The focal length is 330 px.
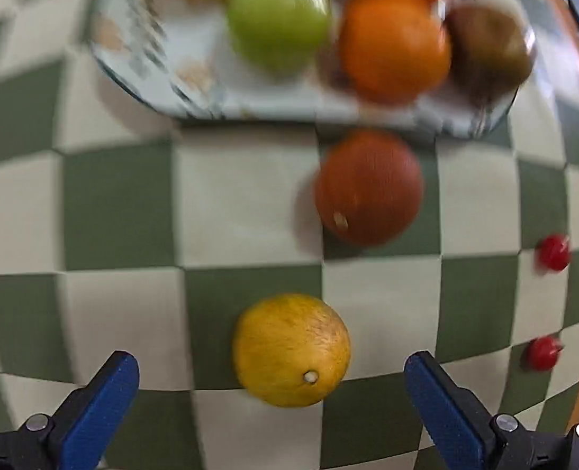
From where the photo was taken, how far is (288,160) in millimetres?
175

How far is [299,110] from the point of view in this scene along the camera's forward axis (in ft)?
0.54

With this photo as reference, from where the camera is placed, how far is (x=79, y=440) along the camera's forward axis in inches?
2.22

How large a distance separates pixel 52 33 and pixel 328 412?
1.061 feet

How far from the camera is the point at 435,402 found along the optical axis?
0.08 metres

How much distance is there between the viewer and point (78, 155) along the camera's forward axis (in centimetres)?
15.7

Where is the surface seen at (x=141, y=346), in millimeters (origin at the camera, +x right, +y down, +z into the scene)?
(-85, 63, 164)

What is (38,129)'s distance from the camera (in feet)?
0.50

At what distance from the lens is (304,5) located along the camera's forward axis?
11.9 cm

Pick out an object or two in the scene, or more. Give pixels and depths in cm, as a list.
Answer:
- yellow orange [291,351]: 13.6 cm
- oval floral plate [172,90]: 15.5 cm
- red-brown fruit [368,187]: 13.2 cm

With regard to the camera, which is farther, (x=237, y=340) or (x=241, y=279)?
(x=241, y=279)

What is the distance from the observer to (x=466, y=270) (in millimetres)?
193

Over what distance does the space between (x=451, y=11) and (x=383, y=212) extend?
130mm

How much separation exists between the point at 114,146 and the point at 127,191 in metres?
0.03

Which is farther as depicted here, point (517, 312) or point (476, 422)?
point (517, 312)

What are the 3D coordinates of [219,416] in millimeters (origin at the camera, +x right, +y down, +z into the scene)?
(-41, 110, 170)

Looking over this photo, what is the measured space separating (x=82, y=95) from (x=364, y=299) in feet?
0.70

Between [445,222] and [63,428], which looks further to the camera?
[445,222]
